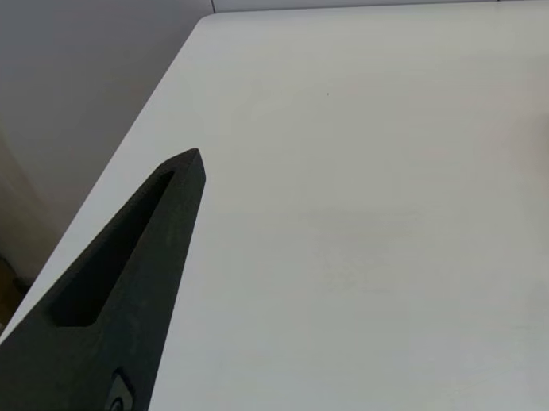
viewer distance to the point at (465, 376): 285 millimeters
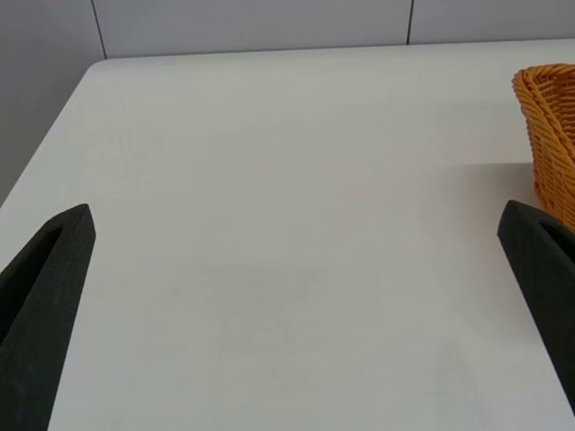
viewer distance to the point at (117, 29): 671 millimeters
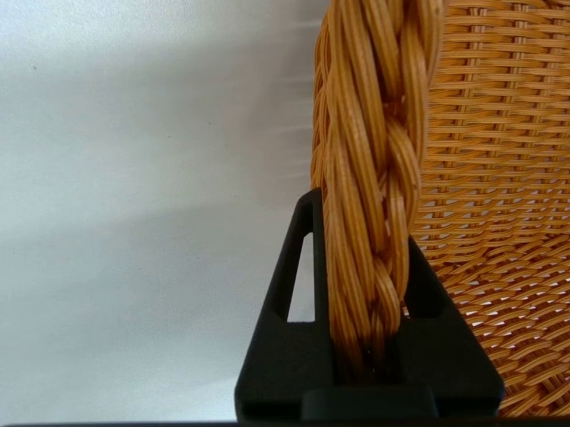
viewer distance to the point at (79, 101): 146 millimeters
